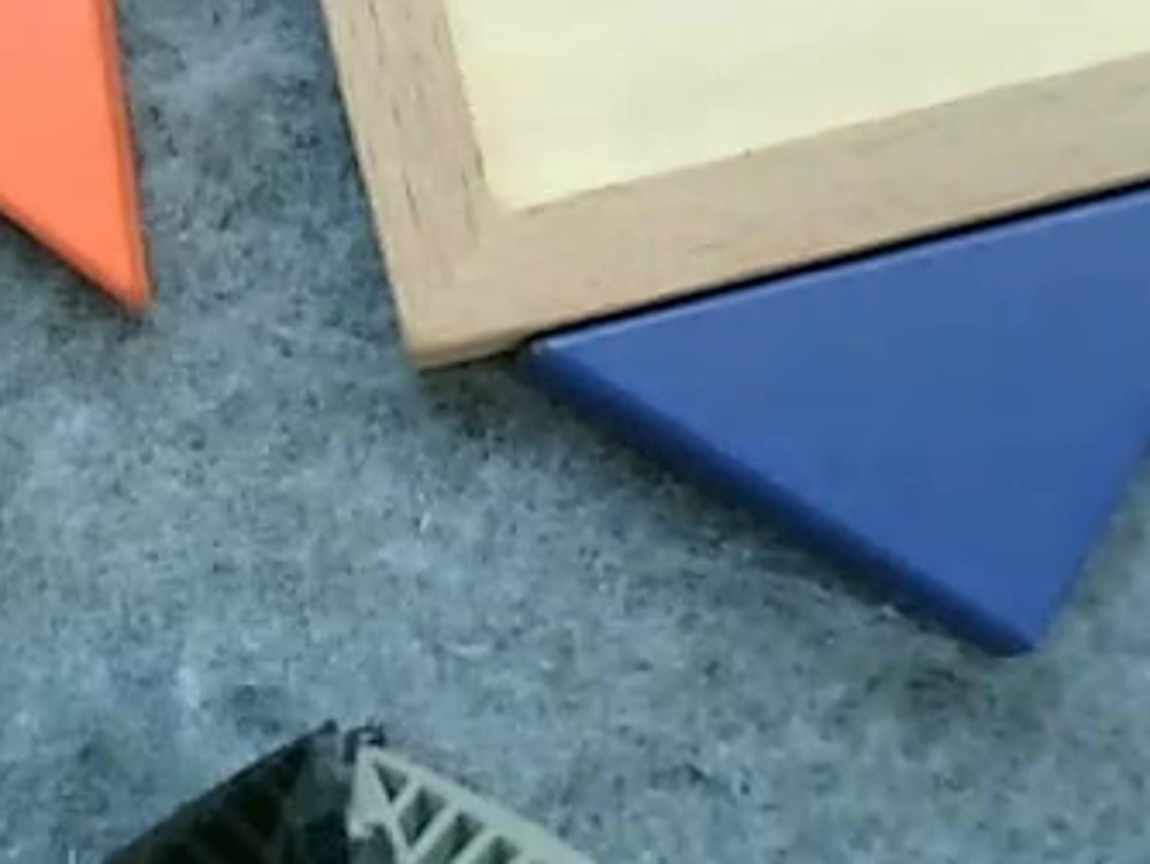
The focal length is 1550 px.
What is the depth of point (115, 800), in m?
0.133
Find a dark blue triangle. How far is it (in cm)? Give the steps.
Location: (938, 394)
Opposite edges: (909, 244), (1011, 652)
Size in pixels = √((1011 − 909)² + (652 − 244)²) = 421 px
Real size ≈ 3.3 cm
Distance from the camera = focal length × real size ÷ size in pixels = 1550 × 3.3 ÷ 421 = 12.1 cm
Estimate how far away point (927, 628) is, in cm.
13.1
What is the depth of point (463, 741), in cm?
13.2
